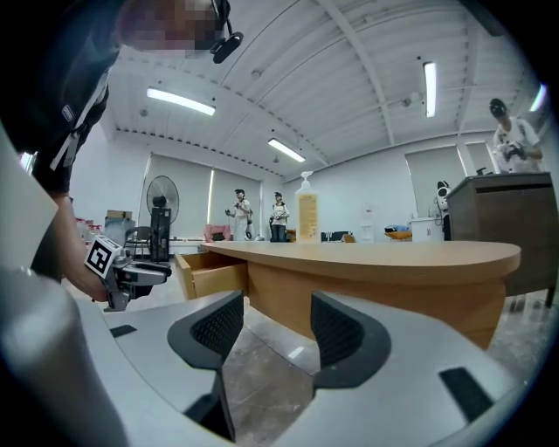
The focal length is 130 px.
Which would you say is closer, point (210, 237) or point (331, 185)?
point (210, 237)

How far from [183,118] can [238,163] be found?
2.033 m

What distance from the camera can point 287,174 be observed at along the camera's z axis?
4748mm

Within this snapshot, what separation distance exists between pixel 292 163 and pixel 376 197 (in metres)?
2.687

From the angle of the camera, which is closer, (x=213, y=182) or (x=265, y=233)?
(x=213, y=182)

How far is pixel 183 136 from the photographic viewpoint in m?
2.415

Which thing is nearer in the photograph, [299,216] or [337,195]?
[299,216]

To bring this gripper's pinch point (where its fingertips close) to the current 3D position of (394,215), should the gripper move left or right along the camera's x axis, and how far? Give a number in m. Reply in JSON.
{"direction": "right", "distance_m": 2.759}

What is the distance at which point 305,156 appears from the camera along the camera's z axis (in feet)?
11.802

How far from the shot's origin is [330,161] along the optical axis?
140.50 inches

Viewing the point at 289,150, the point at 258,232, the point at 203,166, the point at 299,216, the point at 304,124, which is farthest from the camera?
the point at 258,232

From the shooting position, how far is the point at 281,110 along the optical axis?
2.030 metres

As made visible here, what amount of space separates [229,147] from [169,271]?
3.747 metres

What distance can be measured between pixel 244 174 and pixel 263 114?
2.119 m

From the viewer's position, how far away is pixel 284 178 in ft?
16.339

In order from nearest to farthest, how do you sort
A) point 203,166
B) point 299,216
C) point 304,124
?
point 299,216 < point 304,124 < point 203,166

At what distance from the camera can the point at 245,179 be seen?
4.135 m

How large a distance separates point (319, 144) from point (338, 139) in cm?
50.3

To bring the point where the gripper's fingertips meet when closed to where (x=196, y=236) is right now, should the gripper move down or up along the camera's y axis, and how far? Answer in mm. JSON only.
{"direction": "down", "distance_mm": 188}

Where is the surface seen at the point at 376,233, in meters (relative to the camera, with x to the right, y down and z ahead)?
(2.429, 0.163, 2.748)

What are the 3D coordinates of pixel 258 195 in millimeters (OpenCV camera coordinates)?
(-638, -1058, 4427)

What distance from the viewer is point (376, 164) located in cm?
277.1

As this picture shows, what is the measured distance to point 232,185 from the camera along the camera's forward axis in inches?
150.67

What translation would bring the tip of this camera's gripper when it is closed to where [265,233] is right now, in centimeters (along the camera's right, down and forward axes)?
(-35.5, 17.6, 431.4)

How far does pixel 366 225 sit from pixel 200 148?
15.201ft

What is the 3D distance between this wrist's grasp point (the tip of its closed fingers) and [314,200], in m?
0.449

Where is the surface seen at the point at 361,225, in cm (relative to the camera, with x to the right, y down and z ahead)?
(200.4, -2.7, 281.7)
